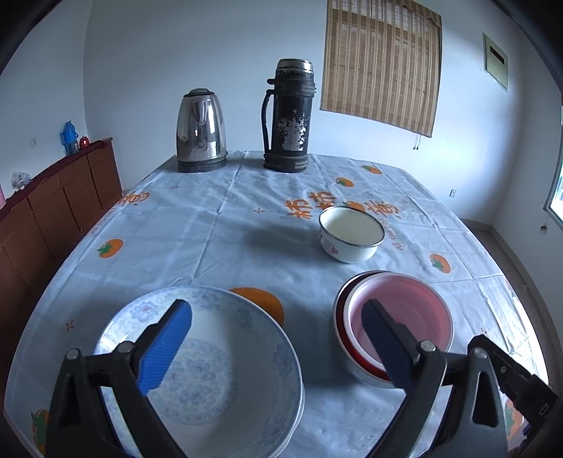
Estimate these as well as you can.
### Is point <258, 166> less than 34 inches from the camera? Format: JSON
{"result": true}

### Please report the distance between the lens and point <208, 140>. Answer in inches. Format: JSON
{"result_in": 21.8}

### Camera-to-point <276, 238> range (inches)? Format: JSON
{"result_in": 13.8}

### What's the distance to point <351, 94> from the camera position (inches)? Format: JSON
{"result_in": 57.5}

